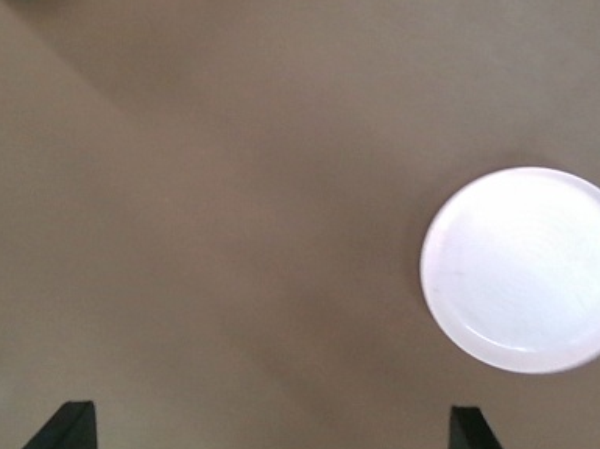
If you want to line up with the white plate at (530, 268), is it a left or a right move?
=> Right
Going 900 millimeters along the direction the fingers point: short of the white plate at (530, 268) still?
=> No
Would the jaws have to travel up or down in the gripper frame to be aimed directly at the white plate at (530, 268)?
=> Down
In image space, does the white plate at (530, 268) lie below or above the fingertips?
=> Above
